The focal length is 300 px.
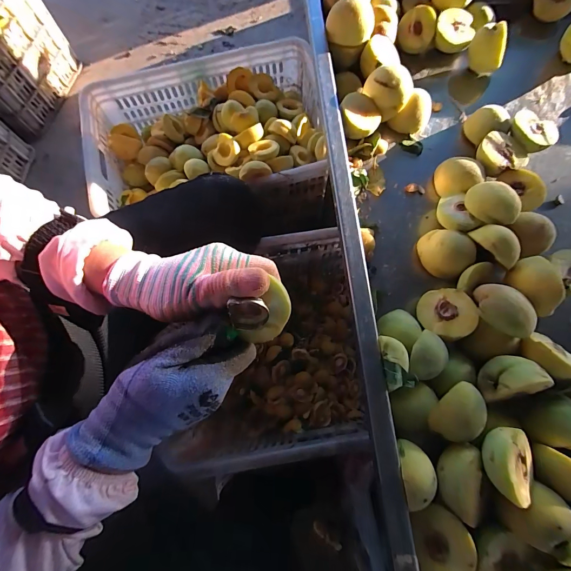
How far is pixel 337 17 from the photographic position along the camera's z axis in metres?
0.430

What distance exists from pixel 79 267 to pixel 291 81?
2.462ft

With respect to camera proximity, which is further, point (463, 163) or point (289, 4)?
point (289, 4)

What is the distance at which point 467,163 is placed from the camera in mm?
405

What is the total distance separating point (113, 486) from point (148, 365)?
10.2cm

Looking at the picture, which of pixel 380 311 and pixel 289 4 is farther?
pixel 289 4

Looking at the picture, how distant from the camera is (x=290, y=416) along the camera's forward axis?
562 mm

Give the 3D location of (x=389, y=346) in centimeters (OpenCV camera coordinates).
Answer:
(10.6, 6.2, 31.1)

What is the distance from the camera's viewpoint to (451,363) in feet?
1.124

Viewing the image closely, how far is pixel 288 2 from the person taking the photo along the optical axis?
1.099m

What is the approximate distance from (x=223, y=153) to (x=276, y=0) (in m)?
0.885

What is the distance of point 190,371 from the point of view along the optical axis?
9.07 inches

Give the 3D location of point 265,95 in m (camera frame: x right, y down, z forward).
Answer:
(-0.046, -0.433, 0.692)

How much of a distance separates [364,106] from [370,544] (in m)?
0.626

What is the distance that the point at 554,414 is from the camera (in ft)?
1.036

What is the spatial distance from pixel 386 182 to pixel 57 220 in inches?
15.45

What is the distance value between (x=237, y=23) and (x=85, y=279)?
1.232 metres

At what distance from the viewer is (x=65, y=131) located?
99.7cm

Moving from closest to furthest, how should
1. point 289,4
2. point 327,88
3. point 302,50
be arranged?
point 327,88 → point 302,50 → point 289,4

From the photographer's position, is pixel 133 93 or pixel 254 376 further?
pixel 133 93

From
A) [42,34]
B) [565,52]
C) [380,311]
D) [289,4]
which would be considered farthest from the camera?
[289,4]

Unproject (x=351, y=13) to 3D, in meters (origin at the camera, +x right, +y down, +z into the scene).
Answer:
(0.090, -0.373, 0.418)

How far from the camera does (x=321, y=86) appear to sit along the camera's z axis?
0.418 metres
